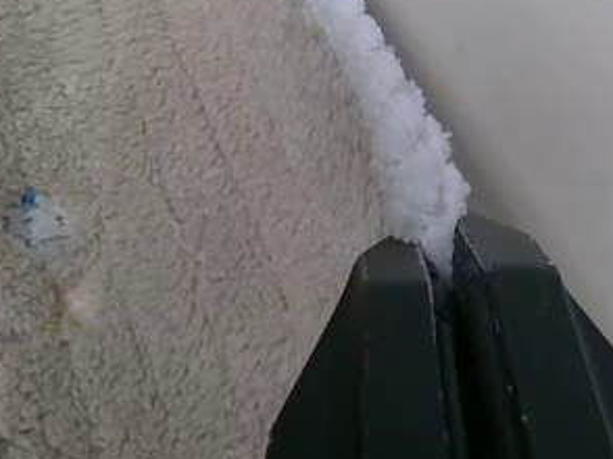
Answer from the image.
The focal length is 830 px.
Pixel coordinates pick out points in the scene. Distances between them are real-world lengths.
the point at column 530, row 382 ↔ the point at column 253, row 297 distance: 50 mm
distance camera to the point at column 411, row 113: 98 mm
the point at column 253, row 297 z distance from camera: 107 mm
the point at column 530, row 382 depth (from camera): 64 mm
